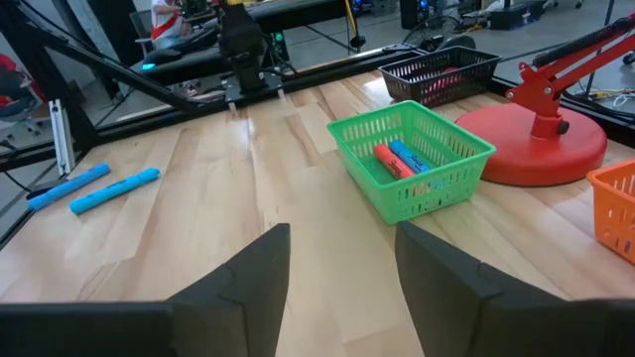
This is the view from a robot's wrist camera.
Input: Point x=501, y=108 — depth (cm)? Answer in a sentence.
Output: From the viewpoint of this photo, point x=501, y=108 is 39.8 centimetres away.
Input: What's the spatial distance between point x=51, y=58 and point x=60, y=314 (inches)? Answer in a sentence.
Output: The distance from point x=51, y=58 to point x=60, y=314 is 29.9 inches.
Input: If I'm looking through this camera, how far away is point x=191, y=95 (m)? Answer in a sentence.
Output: In camera coordinates, point x=191, y=95 has a depth of 0.815 metres.
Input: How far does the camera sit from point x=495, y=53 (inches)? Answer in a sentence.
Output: Seen from the camera, point x=495, y=53 lies at a depth of 136.7 inches.
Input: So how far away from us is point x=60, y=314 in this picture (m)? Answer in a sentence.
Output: Looking through the camera, point x=60, y=314 is about 0.034 metres away.
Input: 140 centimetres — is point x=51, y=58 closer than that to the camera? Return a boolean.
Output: True
